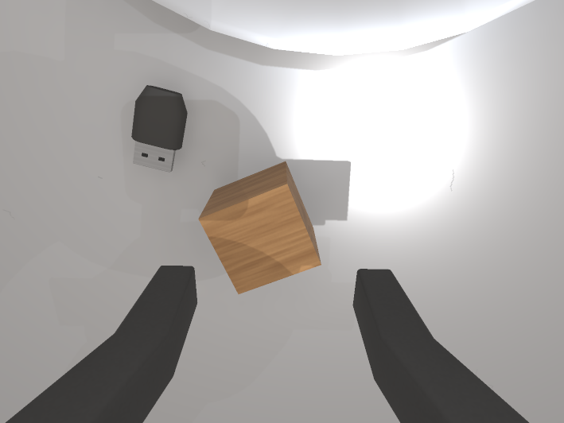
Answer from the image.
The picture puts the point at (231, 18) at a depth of 107 mm.
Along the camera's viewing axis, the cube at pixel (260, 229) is 119 mm out.
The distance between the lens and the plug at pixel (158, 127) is 128 mm.
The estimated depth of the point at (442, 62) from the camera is 130 mm.
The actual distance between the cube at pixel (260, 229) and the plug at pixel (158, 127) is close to 51 mm.
